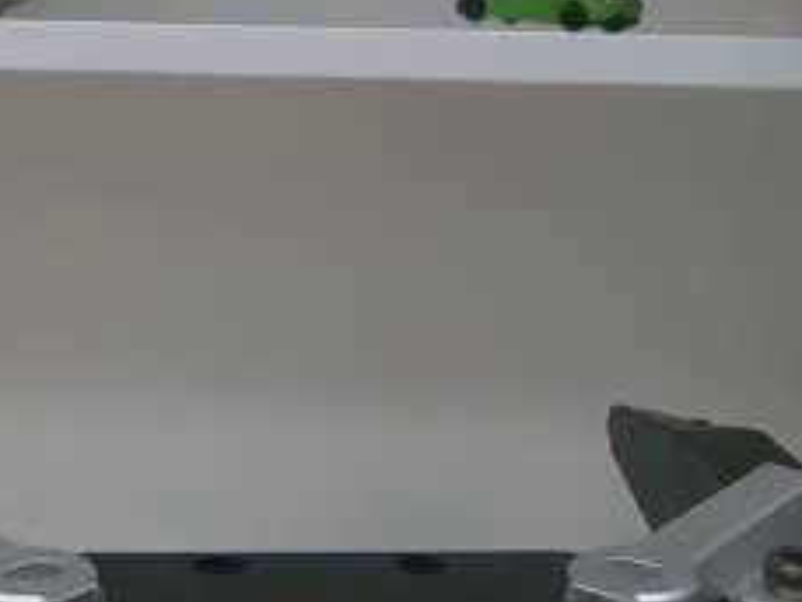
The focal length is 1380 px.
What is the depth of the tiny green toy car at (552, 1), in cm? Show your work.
Physical size: about 7.9 cm
Edges: (457, 1), (639, 1)
Apparent size = 639 - 457 = 182 px
Depth = focal length * physical size / apparent size = 1380 * 7.9 / 182 = 59.9 cm
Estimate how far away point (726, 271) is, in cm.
74.8
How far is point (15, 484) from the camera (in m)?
0.759
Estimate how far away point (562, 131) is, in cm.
74.3
